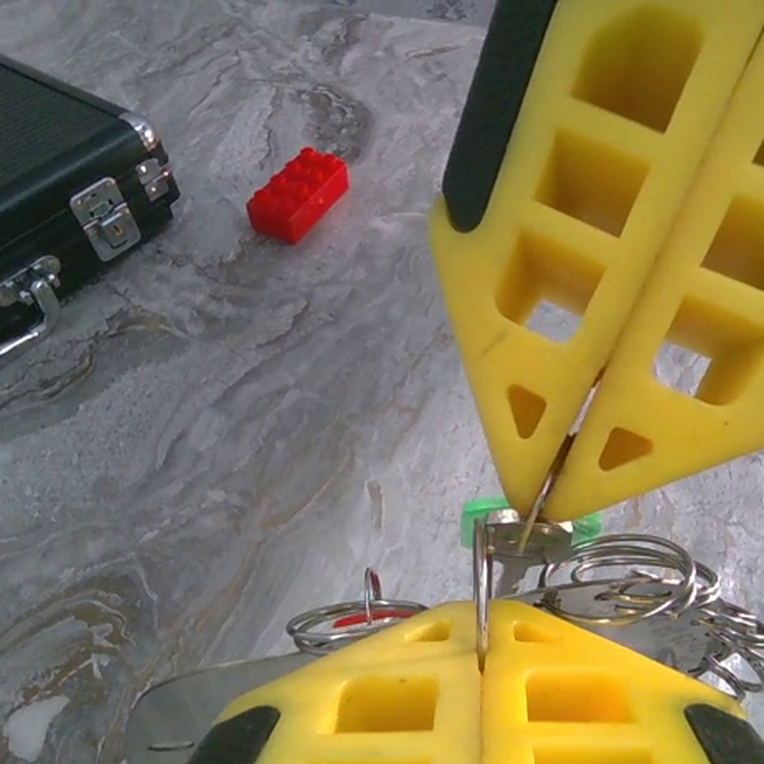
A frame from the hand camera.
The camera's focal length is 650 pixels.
how long is the thing, the red block
No need to be exact. Reply in plain English. In real life, the red block is about 3 inches long.
Distance between the red block at column 297, row 193 and the black case at column 15, row 248 please
No need to be exact. Reply in plain English. Between the red block and the black case, the distance is 6 inches.
Guess how far the black case is from the lens. No need to be exact. Reply in plain English. Along the camera's viewing axis, the black case is 12 inches out.
